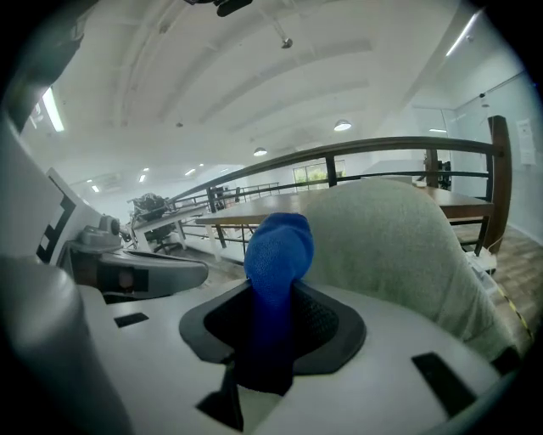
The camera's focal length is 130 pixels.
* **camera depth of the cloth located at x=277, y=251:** 111 mm
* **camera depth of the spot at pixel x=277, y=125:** 4271 mm
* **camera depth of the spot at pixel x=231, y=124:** 3789 mm
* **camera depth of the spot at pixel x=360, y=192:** 202 mm
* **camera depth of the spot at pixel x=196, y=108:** 2601 mm
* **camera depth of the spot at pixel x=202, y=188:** 1515 mm
